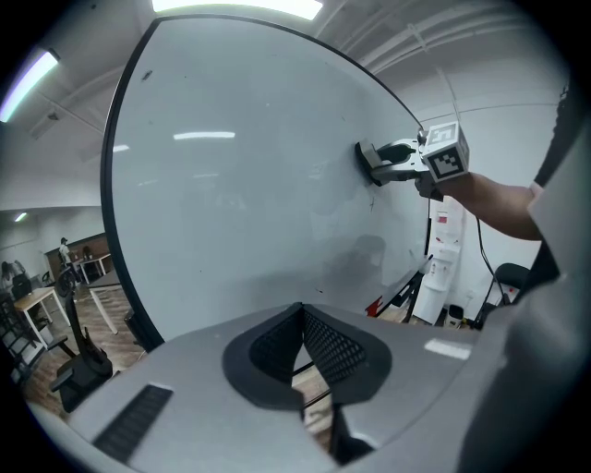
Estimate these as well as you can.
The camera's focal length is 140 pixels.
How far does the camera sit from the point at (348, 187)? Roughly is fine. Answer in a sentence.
Along the camera's viewing axis, the point at (348, 187) is 29 cm out.
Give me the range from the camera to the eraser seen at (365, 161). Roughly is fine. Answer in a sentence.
The distance from the camera to the eraser seen at (365, 161) is 26 cm.
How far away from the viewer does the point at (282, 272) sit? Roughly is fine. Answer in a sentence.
By my estimate, the point at (282, 272) is 24 cm from the camera.
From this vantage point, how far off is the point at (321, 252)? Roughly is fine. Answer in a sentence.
The estimated depth of the point at (321, 252) from the camera is 28 cm.
